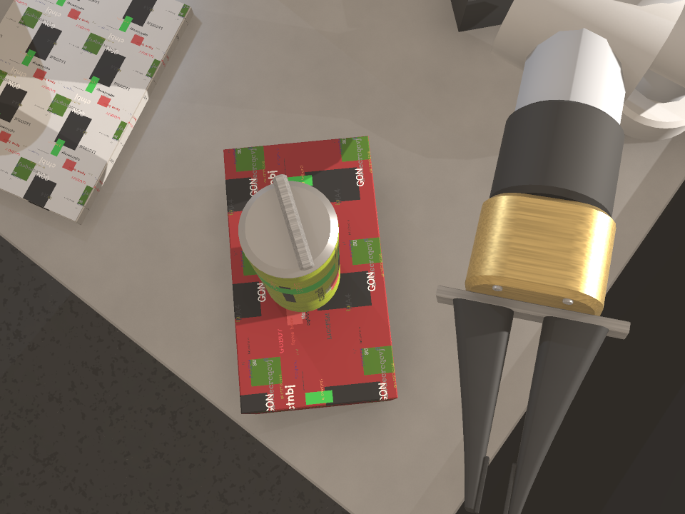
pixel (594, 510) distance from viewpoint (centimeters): 62.6
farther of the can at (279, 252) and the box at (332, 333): box
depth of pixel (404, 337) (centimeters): 58.8
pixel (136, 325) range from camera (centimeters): 59.1
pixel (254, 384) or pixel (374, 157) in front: pixel (254, 384)
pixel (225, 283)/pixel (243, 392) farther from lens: pixel (225, 283)
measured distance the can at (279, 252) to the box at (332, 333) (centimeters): 13.9
